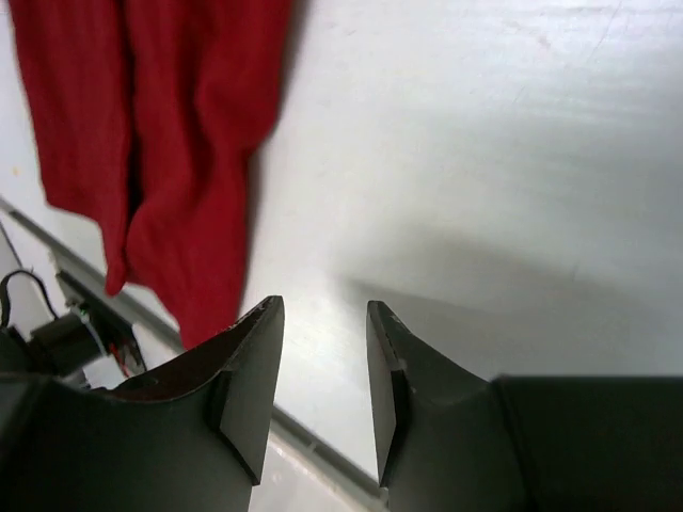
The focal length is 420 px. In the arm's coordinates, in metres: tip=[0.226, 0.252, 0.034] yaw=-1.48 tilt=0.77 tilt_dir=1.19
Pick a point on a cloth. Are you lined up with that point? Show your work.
Cloth: at (153, 93)
Spot straight below the gripper: (367, 279)
Offset right in the image ≈ -0.119 m
Offset up in the image ≈ 0.057 m
Image right, in the arm's axes = (cos(yaw), sin(yaw)) = (cos(-1.48), sin(-1.48)) = (0.091, -0.996)
Image up, in the arm's axes = (-sin(yaw), cos(yaw)) = (0.996, 0.091)
Move = offset right × image right + offset up × image up = -0.119 × (0.091, -0.996) + 0.057 × (0.996, 0.091) = (0.046, 0.124) m
Target = tip + move = (0.226, 0.252) + (0.046, 0.124) = (0.272, 0.376) m
Distance to move = √(0.046² + 0.124²) = 0.132 m
Lined up (within 0.02 m)? 0.132 ≥ 0.02, so no
